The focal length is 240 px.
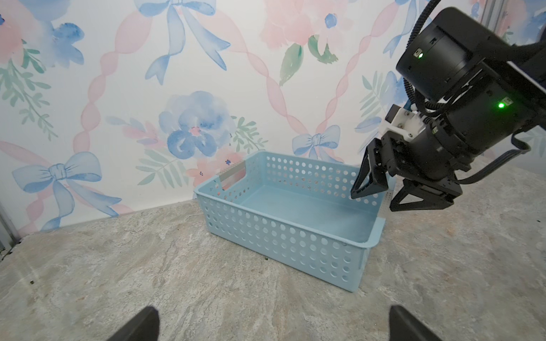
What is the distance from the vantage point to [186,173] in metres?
0.554

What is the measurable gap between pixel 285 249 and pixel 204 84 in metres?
0.357

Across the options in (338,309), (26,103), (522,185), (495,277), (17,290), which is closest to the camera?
(338,309)

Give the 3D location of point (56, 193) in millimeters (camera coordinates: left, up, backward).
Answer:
(437, -44, -483)

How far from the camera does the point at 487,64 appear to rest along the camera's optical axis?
206 millimetres

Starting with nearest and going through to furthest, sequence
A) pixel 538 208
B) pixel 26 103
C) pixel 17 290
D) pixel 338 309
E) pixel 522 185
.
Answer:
pixel 338 309 < pixel 17 290 < pixel 26 103 < pixel 538 208 < pixel 522 185

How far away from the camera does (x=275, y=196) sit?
0.533m

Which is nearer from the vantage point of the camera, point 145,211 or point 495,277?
point 495,277

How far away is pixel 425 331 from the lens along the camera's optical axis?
0.075 metres

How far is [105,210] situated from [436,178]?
24.02 inches

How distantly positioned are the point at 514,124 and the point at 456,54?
0.075 meters

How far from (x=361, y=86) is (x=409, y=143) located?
396 mm

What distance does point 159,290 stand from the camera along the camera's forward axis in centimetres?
33.5

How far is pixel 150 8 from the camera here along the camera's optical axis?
0.436 meters

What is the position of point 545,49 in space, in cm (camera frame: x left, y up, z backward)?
(-20.4, 8.5, -17.9)

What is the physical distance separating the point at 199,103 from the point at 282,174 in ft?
0.751

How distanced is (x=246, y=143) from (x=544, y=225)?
0.593 m

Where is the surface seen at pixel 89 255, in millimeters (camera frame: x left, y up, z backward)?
(315, -137, -407)

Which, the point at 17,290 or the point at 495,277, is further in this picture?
the point at 17,290

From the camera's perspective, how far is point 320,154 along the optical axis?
2.148 feet

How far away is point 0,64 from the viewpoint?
396 mm

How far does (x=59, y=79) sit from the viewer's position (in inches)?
16.80

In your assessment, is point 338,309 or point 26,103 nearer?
point 338,309
